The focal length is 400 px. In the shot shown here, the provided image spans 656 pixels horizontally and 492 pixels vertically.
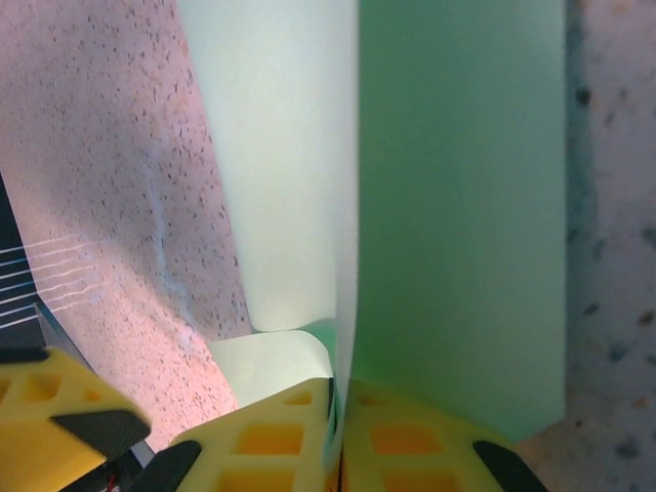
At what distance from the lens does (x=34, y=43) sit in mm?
233

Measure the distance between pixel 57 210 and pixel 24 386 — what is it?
9.37 inches

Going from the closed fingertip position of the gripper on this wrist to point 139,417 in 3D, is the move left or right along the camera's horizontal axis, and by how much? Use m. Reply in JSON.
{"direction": "left", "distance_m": 0.059}

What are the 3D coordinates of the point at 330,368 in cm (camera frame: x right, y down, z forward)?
(0.0, 3.3, 11.1)

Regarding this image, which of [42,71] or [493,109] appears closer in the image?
[493,109]

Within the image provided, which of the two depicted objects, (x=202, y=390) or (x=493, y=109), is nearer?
(x=493, y=109)

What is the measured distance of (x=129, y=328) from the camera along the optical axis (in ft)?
0.83

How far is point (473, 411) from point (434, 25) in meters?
0.07

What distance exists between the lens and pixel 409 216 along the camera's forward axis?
7.5cm

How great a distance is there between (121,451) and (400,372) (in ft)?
0.33

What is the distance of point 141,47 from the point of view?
0.14 m

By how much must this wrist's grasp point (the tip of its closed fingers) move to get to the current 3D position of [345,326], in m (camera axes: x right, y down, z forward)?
(0.003, -0.016, 0.006)

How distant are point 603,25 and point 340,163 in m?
0.05

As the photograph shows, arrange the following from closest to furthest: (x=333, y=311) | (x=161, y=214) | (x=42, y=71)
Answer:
(x=333, y=311) → (x=161, y=214) → (x=42, y=71)

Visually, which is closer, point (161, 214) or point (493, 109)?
point (493, 109)

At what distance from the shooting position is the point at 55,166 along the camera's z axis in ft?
0.91

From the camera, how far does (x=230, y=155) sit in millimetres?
117

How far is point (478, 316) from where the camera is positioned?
2.79 inches

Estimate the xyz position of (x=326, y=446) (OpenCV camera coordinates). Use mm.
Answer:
(0, 30, 62)

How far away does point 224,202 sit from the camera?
0.13m

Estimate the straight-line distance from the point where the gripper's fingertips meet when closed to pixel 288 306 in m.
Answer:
0.03

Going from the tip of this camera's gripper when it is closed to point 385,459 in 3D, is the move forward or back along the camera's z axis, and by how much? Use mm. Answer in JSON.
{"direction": "back", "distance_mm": 35}

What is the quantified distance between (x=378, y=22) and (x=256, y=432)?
0.07 meters

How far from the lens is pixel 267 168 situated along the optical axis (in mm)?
106

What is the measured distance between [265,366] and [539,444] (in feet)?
0.29

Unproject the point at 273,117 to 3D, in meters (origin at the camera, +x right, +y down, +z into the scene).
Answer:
(-0.014, -0.033, 0.099)

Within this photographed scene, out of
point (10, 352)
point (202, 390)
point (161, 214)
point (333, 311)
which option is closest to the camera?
point (333, 311)
